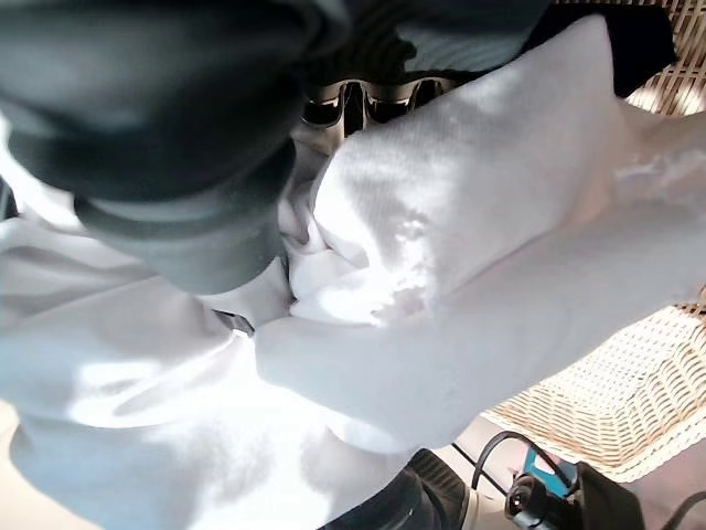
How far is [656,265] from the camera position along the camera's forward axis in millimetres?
87

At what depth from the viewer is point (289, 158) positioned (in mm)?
68

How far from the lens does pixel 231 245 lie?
72mm

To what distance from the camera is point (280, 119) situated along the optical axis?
57mm

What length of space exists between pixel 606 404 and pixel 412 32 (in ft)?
1.68

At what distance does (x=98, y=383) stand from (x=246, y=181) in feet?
0.21

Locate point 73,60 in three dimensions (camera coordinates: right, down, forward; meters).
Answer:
(-0.030, -0.026, 0.040)

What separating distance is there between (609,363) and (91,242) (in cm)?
49.6

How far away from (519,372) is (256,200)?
7.2cm

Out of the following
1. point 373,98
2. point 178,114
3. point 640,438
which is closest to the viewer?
point 178,114

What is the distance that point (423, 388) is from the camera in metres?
0.08

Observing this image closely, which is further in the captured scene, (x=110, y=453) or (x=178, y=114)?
(x=110, y=453)

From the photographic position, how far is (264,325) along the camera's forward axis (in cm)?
8.7

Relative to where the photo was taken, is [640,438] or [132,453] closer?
[132,453]

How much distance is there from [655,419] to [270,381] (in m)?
0.46

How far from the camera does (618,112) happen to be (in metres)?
0.09

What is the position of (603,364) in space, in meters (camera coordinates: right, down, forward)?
(0.308, 0.095, 0.401)

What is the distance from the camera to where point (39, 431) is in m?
0.09

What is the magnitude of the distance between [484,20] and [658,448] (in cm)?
46.2

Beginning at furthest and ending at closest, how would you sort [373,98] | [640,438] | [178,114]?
[640,438] > [373,98] > [178,114]

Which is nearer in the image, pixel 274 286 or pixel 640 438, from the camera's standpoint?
pixel 274 286

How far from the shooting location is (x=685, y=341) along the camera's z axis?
13.82 inches

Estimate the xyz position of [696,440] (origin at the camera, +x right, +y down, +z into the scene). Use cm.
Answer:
(34.4, 15.1, 32.6)
